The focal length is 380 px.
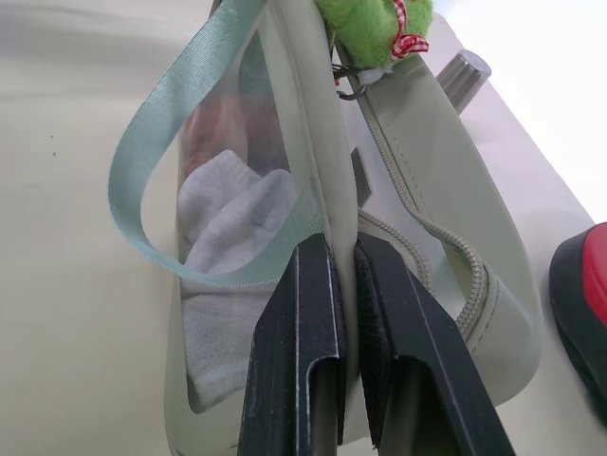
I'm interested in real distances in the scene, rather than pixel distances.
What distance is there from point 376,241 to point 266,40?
0.270ft

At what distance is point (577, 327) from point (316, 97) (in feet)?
1.119

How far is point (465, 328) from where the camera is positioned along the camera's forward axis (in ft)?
0.297

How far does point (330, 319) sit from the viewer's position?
63 mm

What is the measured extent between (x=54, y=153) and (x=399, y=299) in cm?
25.1

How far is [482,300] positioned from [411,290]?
3.7 centimetres

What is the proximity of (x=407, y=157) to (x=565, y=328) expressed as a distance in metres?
0.292

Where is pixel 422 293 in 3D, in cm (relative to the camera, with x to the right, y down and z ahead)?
(2.3, 1.2, 6.8)

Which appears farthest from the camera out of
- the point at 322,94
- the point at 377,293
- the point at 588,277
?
the point at 588,277

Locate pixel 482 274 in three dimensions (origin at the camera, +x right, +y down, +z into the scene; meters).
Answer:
(0.048, 0.012, 0.098)

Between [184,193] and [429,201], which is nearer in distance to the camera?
[429,201]

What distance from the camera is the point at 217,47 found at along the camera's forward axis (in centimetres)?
14.0

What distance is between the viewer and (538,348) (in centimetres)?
10.1

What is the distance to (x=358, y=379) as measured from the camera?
7.3cm

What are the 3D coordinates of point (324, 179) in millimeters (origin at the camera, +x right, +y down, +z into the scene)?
(6, -12, 90)

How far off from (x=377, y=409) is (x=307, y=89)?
0.251ft

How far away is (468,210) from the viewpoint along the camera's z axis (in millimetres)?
128

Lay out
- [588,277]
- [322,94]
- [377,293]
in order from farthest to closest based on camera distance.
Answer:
[588,277] > [322,94] > [377,293]

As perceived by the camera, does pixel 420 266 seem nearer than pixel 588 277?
Yes

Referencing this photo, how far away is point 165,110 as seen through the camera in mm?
144

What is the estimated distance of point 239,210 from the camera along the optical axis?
0.199m

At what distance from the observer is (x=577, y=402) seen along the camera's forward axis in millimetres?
309

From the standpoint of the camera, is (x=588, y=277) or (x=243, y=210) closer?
(x=243, y=210)
